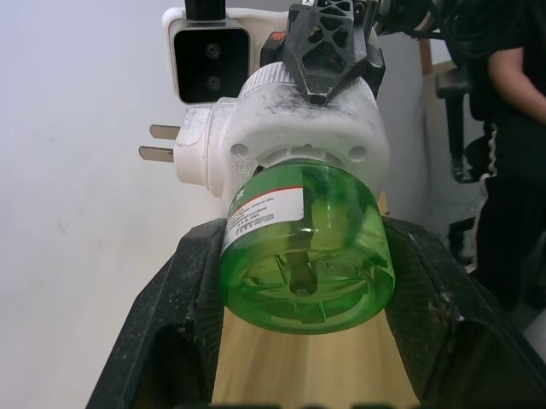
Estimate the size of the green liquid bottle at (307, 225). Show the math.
Real size ≈ 4.6 cm
Edges: (307, 160), (307, 333)
Size in pixels = 333 − 160 = 173 px
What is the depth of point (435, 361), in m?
0.063
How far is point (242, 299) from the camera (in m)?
0.083
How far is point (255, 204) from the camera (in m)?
0.079
